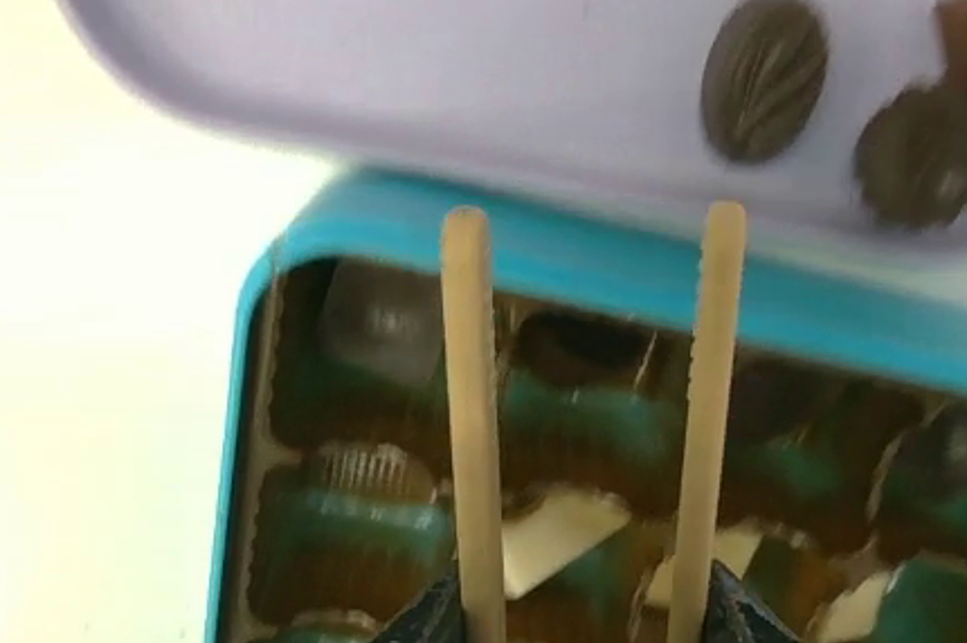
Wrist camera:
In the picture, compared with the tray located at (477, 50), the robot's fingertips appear lower.
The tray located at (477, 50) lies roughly 119 millimetres from the fingertips.
